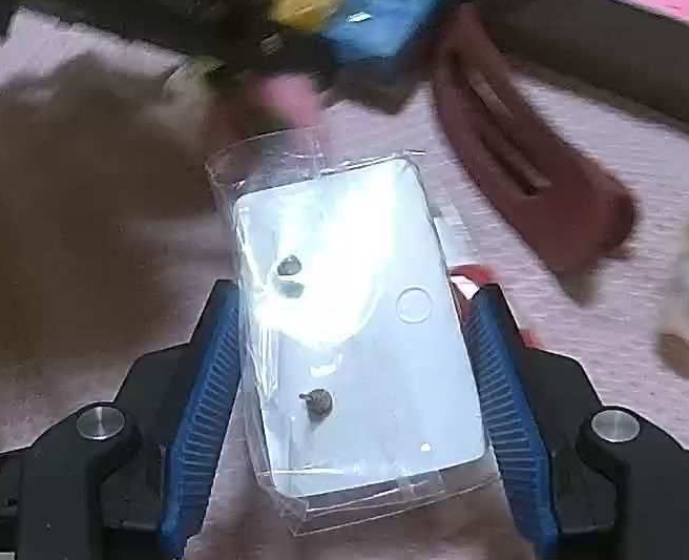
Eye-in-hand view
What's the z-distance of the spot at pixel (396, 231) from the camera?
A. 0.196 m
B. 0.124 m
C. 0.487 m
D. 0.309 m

B.

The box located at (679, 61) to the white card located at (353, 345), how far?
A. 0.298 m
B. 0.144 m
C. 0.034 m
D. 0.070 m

B.

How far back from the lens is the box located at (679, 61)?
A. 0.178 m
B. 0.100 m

A.

